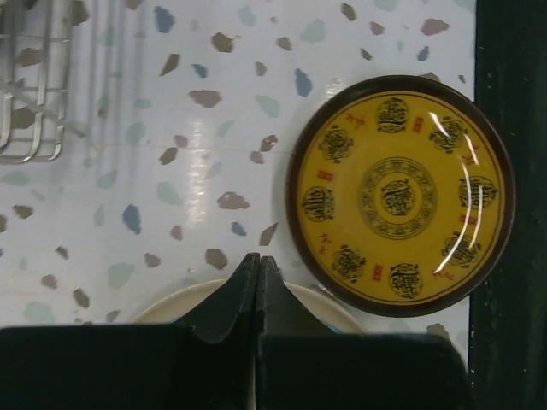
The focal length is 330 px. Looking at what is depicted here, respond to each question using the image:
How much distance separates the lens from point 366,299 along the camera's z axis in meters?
0.207

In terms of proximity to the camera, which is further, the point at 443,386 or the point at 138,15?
the point at 138,15

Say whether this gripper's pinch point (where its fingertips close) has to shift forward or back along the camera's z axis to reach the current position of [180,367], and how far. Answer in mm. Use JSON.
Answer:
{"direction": "back", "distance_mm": 110}

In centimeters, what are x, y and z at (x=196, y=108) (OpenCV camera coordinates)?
(-5.5, -6.6, 22.3)

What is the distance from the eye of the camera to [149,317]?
20.5 cm

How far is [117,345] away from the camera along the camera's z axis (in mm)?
32

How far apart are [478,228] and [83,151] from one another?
0.265 meters

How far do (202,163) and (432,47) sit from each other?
7.16 inches

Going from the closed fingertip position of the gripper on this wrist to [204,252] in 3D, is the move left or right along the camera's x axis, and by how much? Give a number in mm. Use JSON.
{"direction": "left", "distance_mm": 41}

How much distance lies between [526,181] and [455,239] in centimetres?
7.2

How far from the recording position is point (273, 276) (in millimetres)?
113

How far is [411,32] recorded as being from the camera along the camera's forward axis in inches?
9.20

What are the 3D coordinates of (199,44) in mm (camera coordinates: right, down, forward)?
(-54, -110, 223)

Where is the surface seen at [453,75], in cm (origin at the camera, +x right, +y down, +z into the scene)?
(12.4, -9.4, 23.5)

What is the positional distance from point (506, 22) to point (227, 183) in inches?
9.01

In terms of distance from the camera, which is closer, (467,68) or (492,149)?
(492,149)

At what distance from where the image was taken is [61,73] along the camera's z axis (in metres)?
0.217

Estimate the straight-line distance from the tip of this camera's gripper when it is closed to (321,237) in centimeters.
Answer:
7.2

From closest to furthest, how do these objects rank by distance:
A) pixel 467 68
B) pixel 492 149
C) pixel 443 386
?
1. pixel 443 386
2. pixel 492 149
3. pixel 467 68

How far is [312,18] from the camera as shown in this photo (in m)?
0.229

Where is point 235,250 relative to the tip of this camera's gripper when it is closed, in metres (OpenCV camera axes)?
(-0.021, 0.004, 0.074)

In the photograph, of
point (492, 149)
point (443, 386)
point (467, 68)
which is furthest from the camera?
point (467, 68)

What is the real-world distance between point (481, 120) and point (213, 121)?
175 millimetres

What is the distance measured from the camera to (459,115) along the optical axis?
21.5 cm

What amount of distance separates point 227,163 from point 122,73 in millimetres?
92

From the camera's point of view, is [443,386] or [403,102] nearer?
[443,386]

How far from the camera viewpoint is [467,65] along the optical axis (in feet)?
0.773
